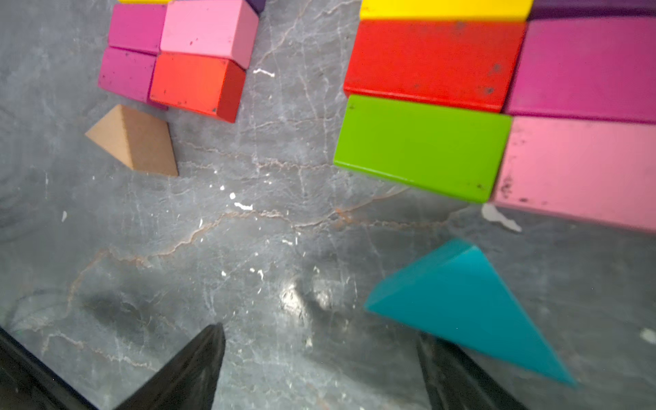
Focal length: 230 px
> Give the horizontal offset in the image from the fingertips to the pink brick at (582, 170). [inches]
3.2 in right
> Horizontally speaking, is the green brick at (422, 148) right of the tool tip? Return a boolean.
true
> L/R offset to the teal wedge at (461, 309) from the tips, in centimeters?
4.2 cm right
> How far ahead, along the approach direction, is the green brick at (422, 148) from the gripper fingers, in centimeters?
2.7 cm
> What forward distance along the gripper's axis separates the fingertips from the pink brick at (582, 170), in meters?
0.007 m
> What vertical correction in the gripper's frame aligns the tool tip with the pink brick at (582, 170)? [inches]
2.5 in up
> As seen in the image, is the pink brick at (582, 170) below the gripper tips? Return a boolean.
false
